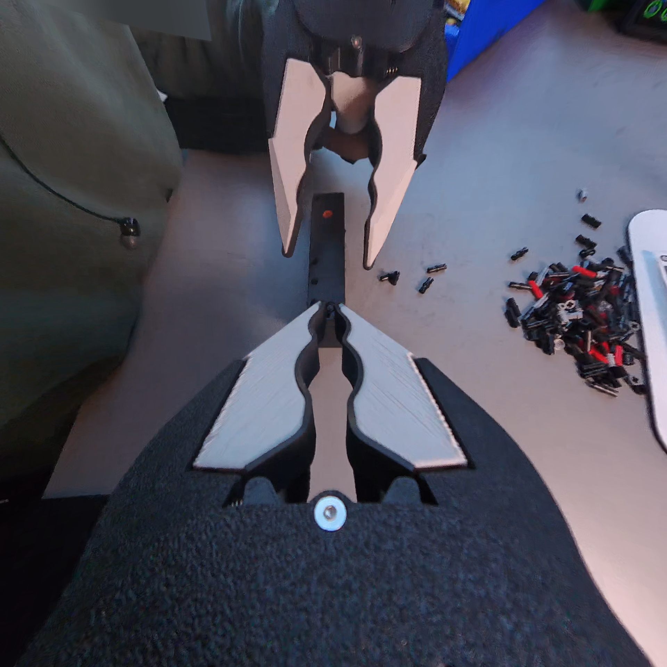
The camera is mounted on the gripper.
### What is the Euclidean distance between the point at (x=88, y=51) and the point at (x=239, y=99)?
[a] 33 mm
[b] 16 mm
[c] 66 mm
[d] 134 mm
[d]

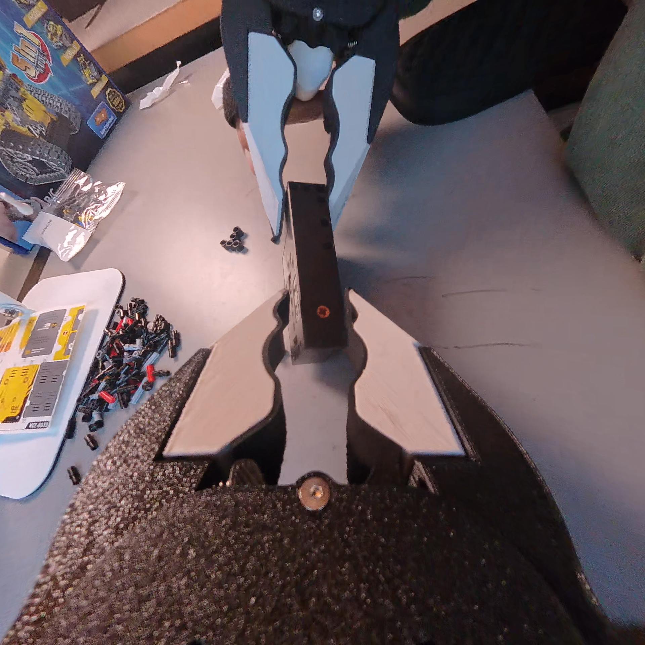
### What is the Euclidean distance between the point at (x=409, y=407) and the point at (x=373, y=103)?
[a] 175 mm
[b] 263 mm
[a]

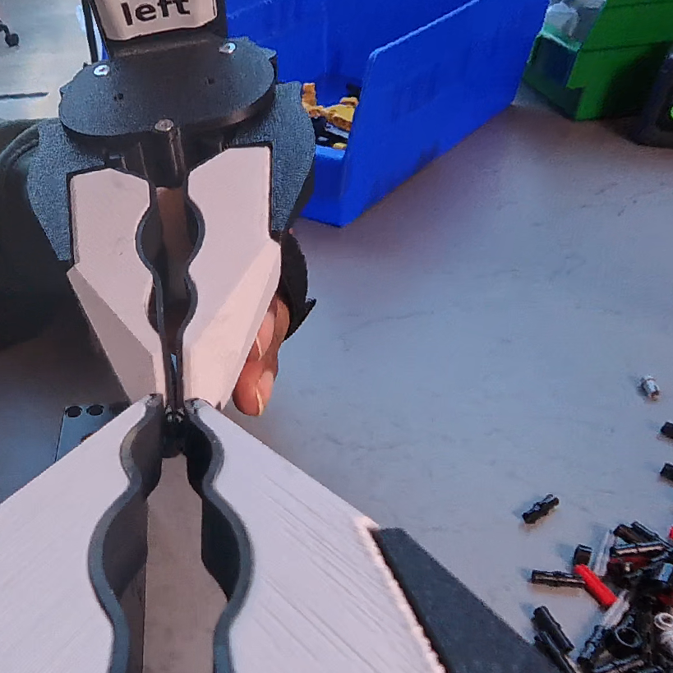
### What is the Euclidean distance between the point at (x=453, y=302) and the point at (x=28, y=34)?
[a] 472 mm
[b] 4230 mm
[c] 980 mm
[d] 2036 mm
[b]

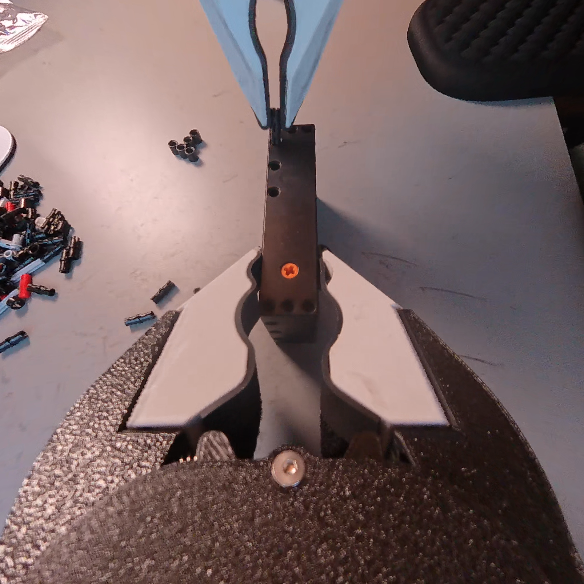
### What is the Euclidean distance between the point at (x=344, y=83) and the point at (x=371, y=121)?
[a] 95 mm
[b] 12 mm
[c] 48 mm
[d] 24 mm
[c]

